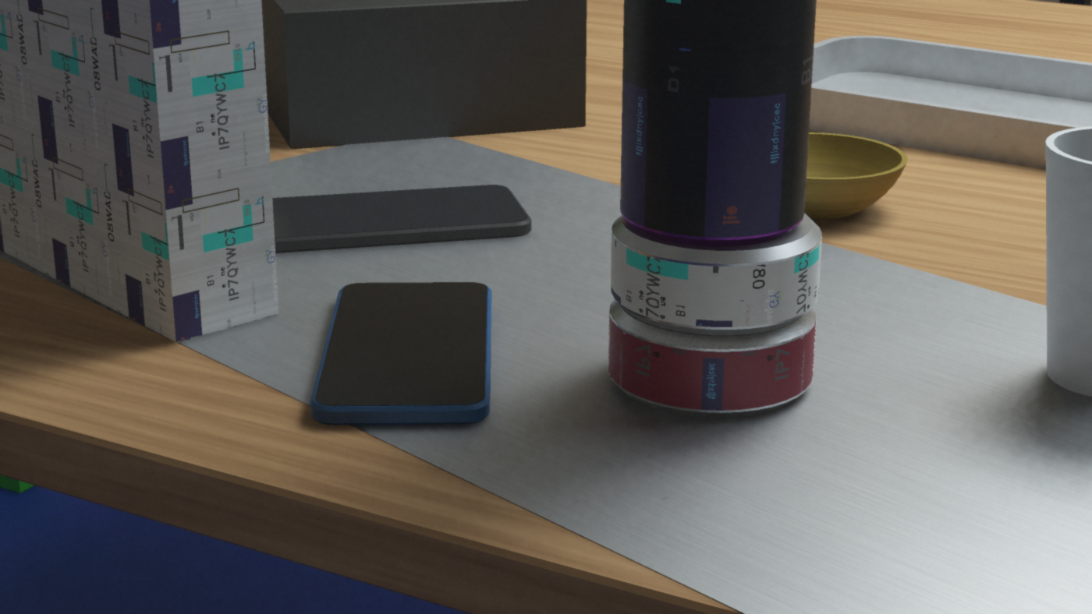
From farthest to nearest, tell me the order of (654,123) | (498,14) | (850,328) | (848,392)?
(498,14), (850,328), (848,392), (654,123)

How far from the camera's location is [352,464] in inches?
25.71

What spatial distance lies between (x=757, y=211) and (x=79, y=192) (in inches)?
12.86

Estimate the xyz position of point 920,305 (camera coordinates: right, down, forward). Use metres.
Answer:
(0.175, -0.001, 0.813)

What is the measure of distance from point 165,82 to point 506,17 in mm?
391

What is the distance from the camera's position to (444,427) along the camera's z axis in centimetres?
68.3

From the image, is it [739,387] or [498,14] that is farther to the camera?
[498,14]

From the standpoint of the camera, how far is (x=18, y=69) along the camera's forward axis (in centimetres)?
81.9

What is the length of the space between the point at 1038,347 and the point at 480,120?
446 mm

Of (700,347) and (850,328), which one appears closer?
(700,347)

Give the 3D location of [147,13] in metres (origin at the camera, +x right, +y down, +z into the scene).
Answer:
(-0.164, -0.121, 0.716)

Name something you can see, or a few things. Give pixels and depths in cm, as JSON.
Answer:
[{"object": "phone", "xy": [397, 217], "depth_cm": 91.2}]

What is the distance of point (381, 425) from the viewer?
0.69 meters

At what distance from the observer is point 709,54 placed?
643 millimetres

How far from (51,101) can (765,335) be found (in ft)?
1.15

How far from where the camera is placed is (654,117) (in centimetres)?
66.2

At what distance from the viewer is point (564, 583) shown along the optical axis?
1.903 ft

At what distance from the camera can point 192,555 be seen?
2.05 m
